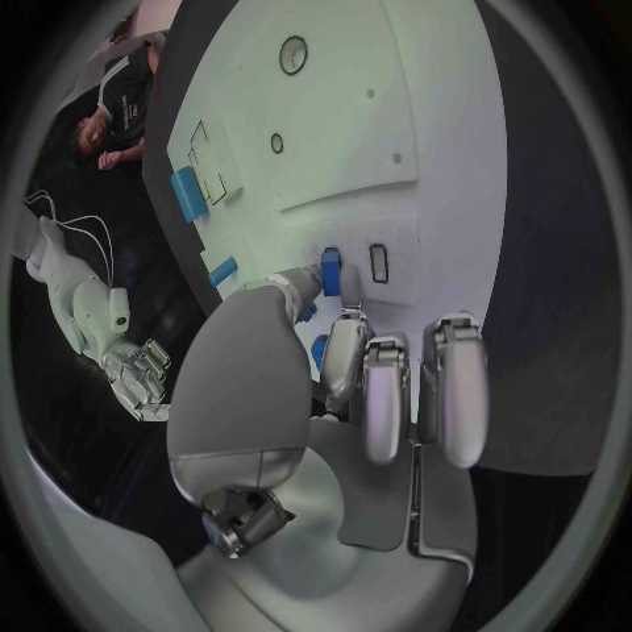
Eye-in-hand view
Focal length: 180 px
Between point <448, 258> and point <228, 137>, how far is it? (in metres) 0.201
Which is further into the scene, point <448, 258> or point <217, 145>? point <217, 145>
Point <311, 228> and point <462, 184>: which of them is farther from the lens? point <311, 228>
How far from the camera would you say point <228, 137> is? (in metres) 0.124
